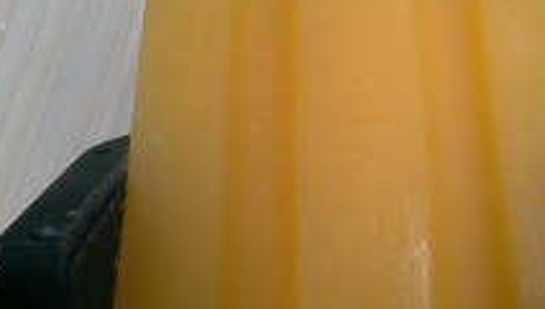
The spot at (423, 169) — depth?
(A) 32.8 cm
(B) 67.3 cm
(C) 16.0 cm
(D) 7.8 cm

D

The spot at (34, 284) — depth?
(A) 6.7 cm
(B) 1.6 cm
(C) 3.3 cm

A

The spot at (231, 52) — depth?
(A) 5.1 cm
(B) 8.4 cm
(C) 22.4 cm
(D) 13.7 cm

B

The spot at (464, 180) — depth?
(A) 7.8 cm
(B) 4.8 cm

A

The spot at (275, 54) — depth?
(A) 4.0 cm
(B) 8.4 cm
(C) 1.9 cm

B

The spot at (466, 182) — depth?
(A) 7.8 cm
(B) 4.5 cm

A

